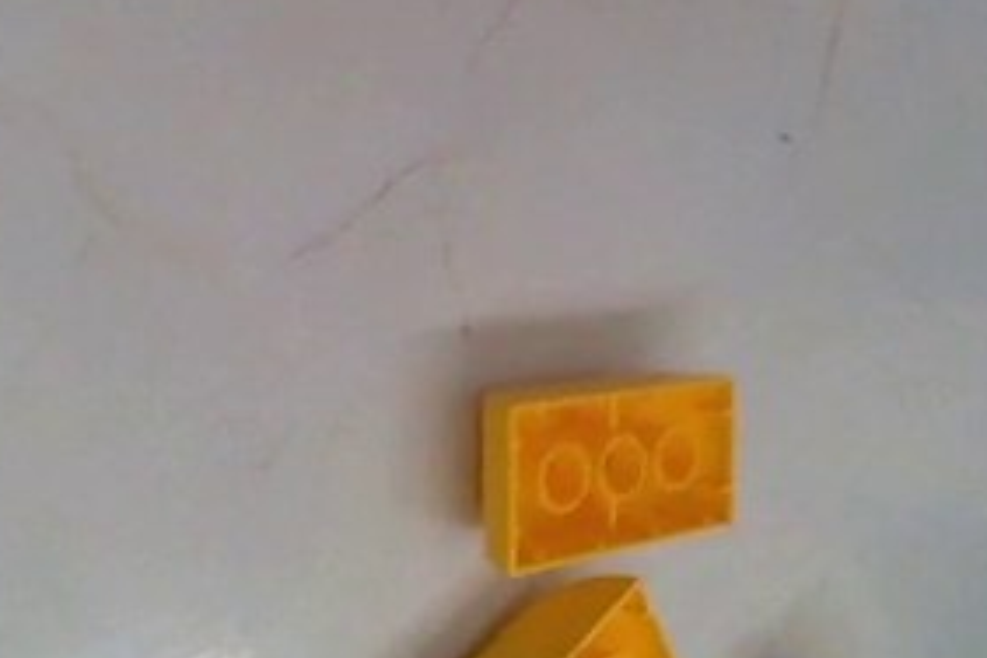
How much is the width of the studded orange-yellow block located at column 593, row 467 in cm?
roughly 3.3 centimeters

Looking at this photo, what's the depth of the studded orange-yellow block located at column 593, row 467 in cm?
roughly 26.7 centimeters

